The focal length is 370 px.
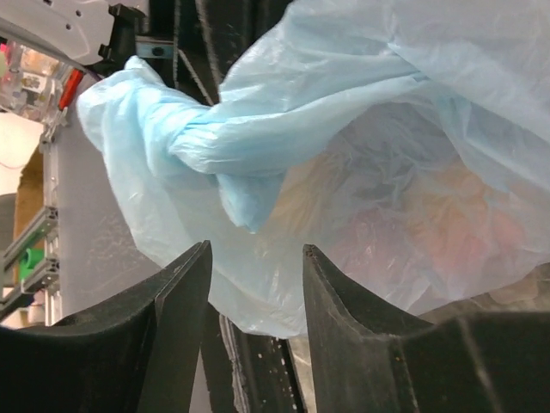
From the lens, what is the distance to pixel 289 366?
1.188 ft

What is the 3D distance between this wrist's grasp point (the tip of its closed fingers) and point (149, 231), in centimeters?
6.1

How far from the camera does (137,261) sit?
0.557 m

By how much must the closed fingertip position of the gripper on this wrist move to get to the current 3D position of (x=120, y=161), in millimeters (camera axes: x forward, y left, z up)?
(17, 61, 38)

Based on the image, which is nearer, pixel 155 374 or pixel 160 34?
pixel 155 374

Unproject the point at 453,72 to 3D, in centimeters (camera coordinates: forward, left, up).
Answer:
(13.1, -6.2, 4.7)

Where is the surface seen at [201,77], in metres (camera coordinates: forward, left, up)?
(0.164, 0.033, 0.057)

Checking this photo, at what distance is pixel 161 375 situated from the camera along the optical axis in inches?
3.25

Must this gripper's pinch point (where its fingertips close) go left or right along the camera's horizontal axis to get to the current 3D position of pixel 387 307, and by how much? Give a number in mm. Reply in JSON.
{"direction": "right", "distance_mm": 34}

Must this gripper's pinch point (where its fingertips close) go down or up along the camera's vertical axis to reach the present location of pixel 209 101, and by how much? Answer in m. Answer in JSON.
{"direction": "up", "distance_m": 0.065}

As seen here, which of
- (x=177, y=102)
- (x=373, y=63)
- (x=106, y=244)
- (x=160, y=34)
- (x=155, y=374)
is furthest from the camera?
(x=106, y=244)

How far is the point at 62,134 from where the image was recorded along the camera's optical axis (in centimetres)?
85.0

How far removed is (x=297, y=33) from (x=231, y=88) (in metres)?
0.029

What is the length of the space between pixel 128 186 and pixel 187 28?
2.93 inches

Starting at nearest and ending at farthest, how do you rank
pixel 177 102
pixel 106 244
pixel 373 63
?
pixel 373 63, pixel 177 102, pixel 106 244

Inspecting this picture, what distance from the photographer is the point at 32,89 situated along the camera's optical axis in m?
0.851

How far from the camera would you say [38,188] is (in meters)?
1.144

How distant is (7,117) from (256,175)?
304.9 centimetres

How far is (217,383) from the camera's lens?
1.350 feet

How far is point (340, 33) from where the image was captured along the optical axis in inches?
4.94

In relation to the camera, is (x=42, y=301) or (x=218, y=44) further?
(x=42, y=301)

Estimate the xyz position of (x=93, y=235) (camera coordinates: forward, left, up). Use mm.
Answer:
(665, 328, -52)

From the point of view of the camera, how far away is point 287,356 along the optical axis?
366 mm

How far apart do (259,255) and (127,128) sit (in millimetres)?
91

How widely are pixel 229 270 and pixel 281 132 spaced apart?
0.092 metres

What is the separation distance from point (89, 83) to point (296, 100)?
0.796 m

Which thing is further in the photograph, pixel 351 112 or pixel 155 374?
pixel 351 112
